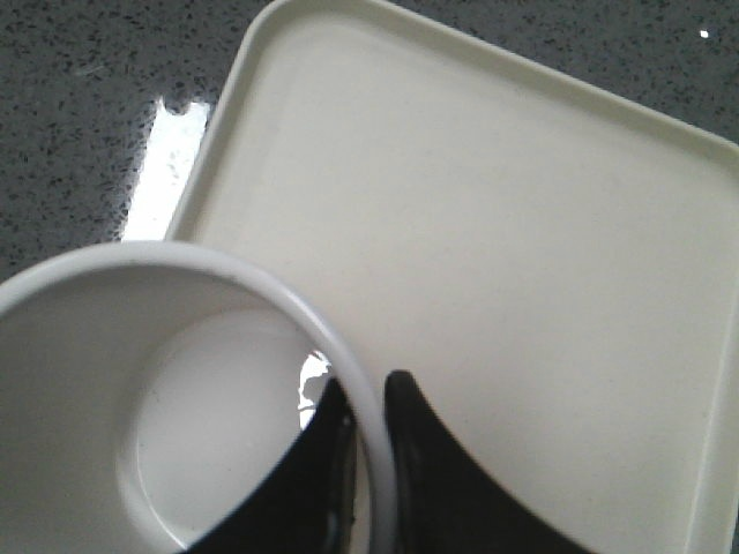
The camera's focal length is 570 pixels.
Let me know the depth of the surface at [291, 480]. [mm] 77
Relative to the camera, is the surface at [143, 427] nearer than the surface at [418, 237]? yes
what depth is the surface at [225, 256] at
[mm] 106
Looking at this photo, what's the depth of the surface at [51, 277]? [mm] 105
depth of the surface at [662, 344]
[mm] 225
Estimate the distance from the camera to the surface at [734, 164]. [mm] 234
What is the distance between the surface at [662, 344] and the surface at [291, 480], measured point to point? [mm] 195
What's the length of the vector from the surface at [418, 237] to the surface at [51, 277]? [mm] 135
